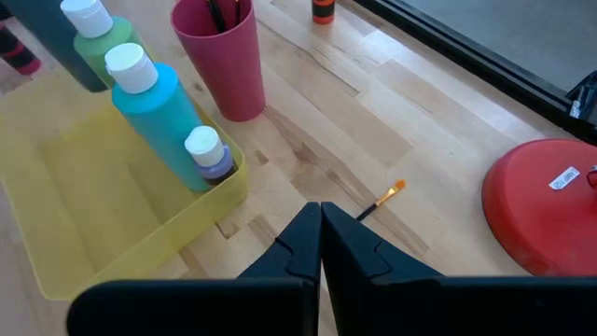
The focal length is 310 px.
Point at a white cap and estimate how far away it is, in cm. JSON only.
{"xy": [129, 64], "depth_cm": 19.3}
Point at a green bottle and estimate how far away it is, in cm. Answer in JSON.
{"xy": [106, 31], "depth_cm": 24.5}
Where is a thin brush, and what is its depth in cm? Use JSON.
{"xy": [401, 183], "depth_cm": 31.5}
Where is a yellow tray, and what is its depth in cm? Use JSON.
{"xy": [108, 214], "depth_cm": 32.3}
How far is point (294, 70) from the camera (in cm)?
40.6
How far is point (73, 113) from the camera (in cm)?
38.5
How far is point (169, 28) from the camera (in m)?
0.47
